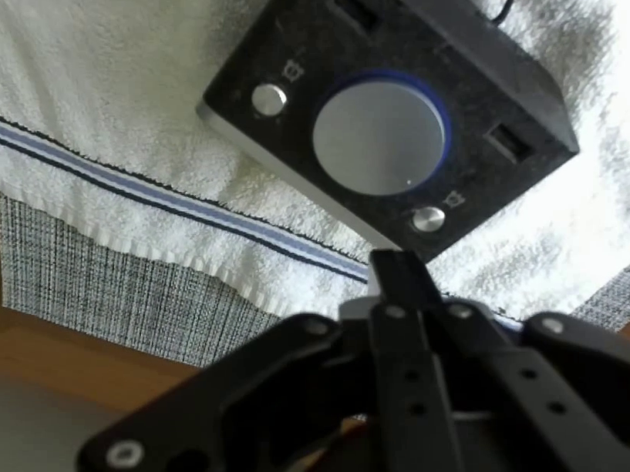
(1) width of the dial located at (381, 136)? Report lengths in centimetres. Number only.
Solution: 3.9
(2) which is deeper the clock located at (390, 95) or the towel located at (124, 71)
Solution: towel
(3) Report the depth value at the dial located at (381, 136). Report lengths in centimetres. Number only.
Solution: 16.6
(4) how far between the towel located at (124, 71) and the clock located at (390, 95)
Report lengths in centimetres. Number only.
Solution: 13.4
